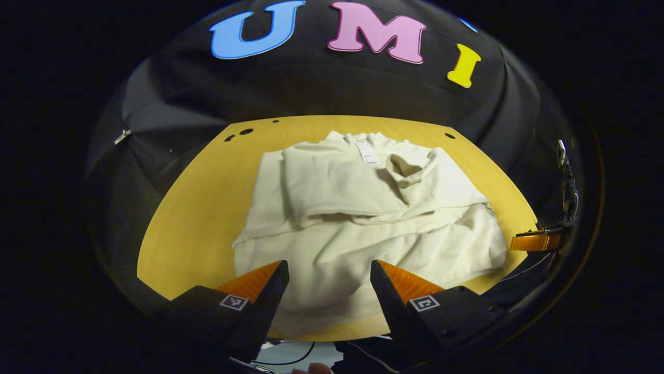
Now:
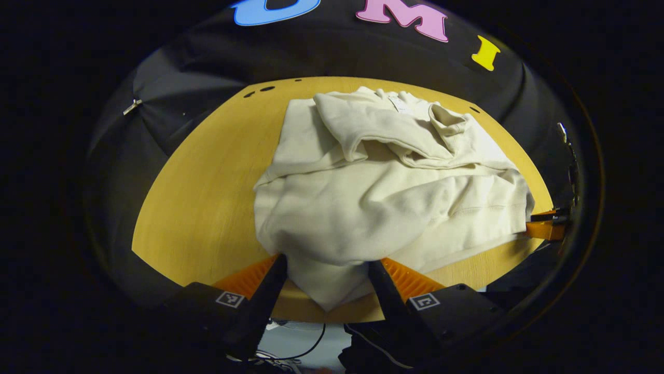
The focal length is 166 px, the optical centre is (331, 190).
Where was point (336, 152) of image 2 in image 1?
[293, 220]
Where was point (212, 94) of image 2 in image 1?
[196, 131]
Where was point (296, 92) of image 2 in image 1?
[273, 137]
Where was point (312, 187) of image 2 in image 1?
[276, 248]
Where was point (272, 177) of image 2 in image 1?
[245, 238]
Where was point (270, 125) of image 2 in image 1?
[245, 180]
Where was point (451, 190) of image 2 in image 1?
[396, 251]
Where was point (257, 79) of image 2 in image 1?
[237, 118]
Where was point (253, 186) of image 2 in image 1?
[232, 244]
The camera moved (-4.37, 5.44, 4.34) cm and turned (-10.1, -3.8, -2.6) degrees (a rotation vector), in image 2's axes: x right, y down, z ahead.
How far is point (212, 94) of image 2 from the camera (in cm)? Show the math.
In image 1: (196, 131)
Lens distortion: too large to triangulate
Depth ≈ 45.1 cm
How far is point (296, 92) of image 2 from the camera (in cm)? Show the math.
In image 1: (273, 137)
Lens distortion: too large to triangulate
Depth ≈ 40.7 cm
